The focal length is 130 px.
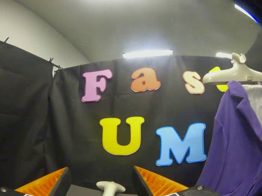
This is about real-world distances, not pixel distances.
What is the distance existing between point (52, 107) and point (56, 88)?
0.197 m

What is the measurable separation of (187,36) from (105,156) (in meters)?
2.667

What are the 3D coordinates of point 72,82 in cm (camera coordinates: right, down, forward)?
(-49.3, -16.4, 102.9)

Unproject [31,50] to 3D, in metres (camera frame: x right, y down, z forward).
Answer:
(-1.104, -0.716, 1.103)

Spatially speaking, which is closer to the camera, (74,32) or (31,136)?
(31,136)

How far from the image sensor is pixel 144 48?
2660mm

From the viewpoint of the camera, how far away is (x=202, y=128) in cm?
74.0

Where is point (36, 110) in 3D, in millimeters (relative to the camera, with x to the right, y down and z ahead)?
(-725, 94, 809)

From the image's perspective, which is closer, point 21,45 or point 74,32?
point 21,45

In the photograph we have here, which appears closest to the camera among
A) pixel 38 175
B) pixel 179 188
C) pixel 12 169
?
pixel 179 188

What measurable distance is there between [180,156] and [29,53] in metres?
1.472

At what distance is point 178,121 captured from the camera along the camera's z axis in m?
0.798

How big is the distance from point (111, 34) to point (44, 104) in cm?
192.4

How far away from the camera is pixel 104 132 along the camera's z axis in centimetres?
85.8

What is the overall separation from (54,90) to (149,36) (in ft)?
6.919

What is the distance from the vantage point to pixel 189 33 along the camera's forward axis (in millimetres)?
2017

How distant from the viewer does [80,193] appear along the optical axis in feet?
1.007

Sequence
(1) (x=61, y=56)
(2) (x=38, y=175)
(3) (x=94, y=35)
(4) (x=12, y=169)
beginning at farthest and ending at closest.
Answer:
(3) (x=94, y=35), (1) (x=61, y=56), (2) (x=38, y=175), (4) (x=12, y=169)

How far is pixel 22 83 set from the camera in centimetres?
72.3

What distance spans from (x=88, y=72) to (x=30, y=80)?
0.505m

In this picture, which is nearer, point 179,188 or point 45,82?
point 179,188

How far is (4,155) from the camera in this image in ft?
1.432

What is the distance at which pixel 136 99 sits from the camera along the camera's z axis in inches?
36.97
